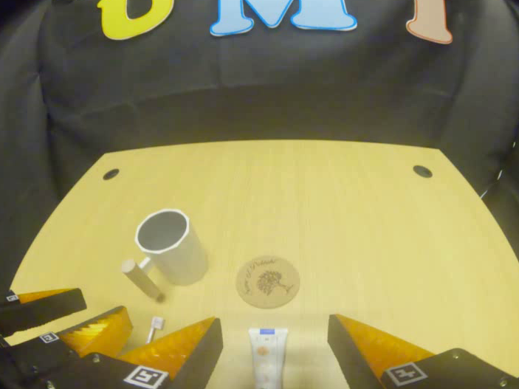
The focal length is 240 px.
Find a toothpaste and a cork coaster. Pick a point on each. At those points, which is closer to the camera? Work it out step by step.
Toothpaste: at (266, 339), depth ≈ 26.4 cm
Cork coaster: at (266, 278), depth ≈ 33.6 cm
Depths: 26.4 < 33.6
Closer to the camera: toothpaste
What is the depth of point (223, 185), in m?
0.527
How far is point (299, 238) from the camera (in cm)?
39.7
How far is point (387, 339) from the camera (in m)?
0.099
